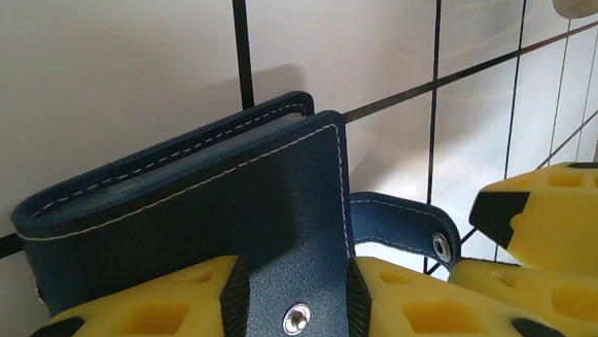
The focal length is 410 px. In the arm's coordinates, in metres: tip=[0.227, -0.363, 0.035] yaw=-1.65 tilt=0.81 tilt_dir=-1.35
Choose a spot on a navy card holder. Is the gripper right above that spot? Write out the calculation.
Navy card holder: at (189, 206)
Where the gripper would land: (275, 261)
Error right in the picture ≈ -0.021 m
Error up in the picture ≈ 0.020 m
Picture right, in the arm's axes = (cos(yaw), sin(yaw)) = (cos(-1.65), sin(-1.65)) = (-0.079, -0.997)
Picture up, in the arm's axes = (-sin(yaw), cos(yaw)) = (0.997, -0.079)
Move = error right · picture right + error up · picture up = -0.021 · (-0.079, -0.997) + 0.020 · (0.997, -0.079) = (0.022, 0.019) m
Target = tip + move = (0.227, -0.363) + (0.022, 0.019) = (0.249, -0.344) m
Distance to move = √(0.022² + 0.019²) = 0.029 m
Lined up (within 0.02 m)? 0.029 ≥ 0.02, so no
